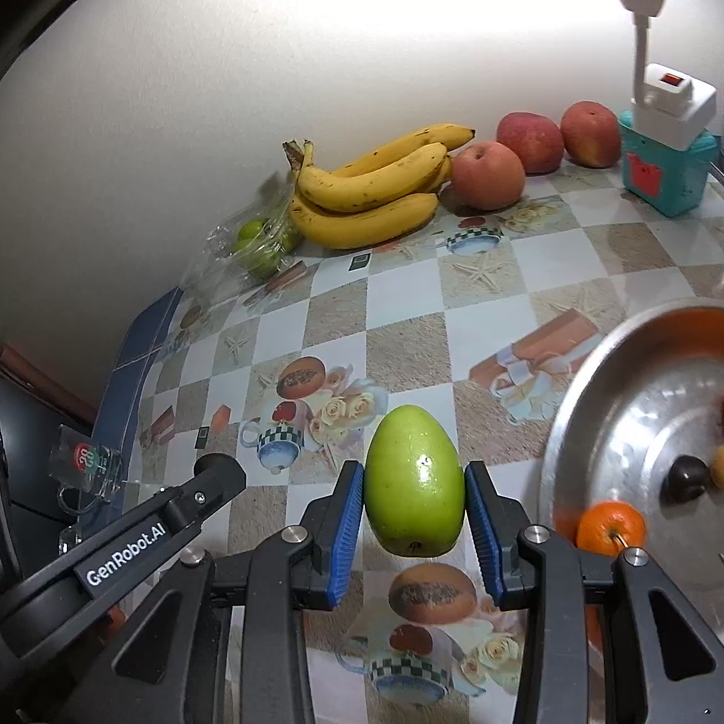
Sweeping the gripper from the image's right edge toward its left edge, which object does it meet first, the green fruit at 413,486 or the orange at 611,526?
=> the orange
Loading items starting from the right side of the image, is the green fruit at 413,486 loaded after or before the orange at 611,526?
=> after
